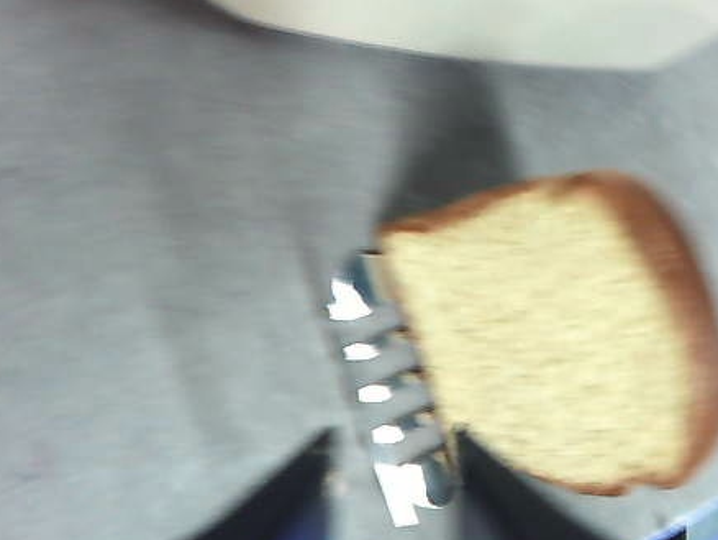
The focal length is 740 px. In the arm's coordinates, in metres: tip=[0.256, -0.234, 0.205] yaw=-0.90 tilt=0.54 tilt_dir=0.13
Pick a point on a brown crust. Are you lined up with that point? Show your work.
Brown crust: at (649, 224)
Where the gripper would land: (260, 415)
Error right in the picture ≈ 0.144 m
Error up in the picture ≈ 0.074 m
Picture right, in the arm's axes = (cos(yaw), sin(yaw)) = (cos(-0.90), sin(-0.90)) = (0.622, -0.783)
Picture up, in the arm's axes = (-sin(yaw), cos(yaw)) = (0.783, 0.622)
Move = error right * picture right + error up * picture up = 0.144 * (0.622, -0.783) + 0.074 * (0.783, 0.622) = (0.148, -0.067) m
Goal = tip + move = (0.256, -0.234) + (0.148, -0.067) = (0.404, -0.301) m
Distance to move = sqrt(0.148^2 + (-0.067)^2) = 0.162 m
Lined up (within 0.02 m)? 0.162 >= 0.02, so no
